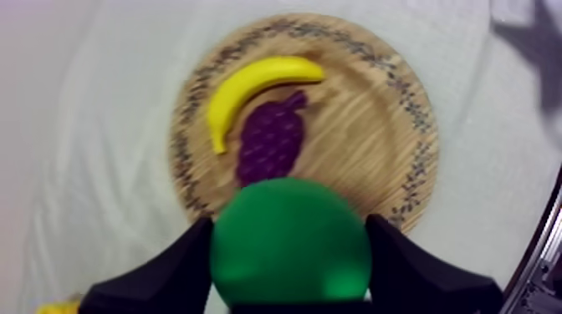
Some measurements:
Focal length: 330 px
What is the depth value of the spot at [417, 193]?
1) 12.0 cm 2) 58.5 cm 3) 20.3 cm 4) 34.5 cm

4) 34.5 cm

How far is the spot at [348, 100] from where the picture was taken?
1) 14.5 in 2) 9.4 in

1) 14.5 in

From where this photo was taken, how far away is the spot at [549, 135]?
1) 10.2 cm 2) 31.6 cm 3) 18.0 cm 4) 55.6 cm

2) 31.6 cm

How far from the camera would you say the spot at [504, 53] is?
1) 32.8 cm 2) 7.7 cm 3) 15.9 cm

1) 32.8 cm

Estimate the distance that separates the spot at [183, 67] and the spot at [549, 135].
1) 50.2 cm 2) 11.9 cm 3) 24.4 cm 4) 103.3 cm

1) 50.2 cm

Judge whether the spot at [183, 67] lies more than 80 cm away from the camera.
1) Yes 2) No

2) No

